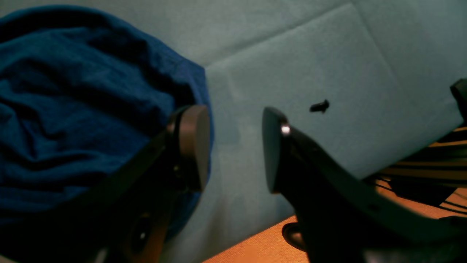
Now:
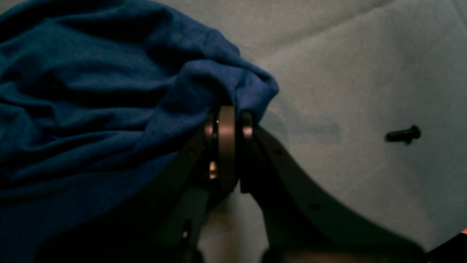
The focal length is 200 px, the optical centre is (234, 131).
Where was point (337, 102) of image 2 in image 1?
[278, 86]
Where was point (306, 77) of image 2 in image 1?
[256, 70]
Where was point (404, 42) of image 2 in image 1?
[317, 47]
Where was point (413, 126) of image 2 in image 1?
[325, 100]
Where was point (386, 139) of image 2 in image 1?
[310, 110]
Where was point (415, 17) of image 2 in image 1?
[322, 32]
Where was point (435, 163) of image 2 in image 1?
[341, 123]
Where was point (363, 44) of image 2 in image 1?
[292, 49]
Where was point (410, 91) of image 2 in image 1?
[322, 78]
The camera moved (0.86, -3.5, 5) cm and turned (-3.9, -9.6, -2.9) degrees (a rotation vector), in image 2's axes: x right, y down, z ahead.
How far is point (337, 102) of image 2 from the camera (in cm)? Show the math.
Same point in image 1: (278, 86)
Lens distortion: small
Corrected for the turn = (278, 86) rotated by (3.9, 9.6, 2.9) degrees = (319, 72)
Parallax in y = 72 - 102 = -30 px
Pixels from centre = 72 - 131 = -59 px
Depth = (focal length * move down - pixels from centre * move ahead) / parallax = (200 * (-3.5) - (-59) * 5) / (-30) = (-700 - (-295)) / (-30) = -405 / (-30) = 13.5 cm
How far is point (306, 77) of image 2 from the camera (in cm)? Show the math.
Same point in image 1: (256, 70)
Lens distortion: small
Corrected for the turn = (256, 70) rotated by (3.9, 9.6, 2.9) degrees = (296, 54)
Parallax in y = 54 - 77 = -23 px
Pixels from centre = 54 - 131 = -77 px
Depth = (focal length * move down - pixels from centre * move ahead) / parallax = (200 * (-3.5) - (-77) * 5) / (-23) = (-700 - (-385)) / (-23) = -315 / (-23) = 13.7 cm
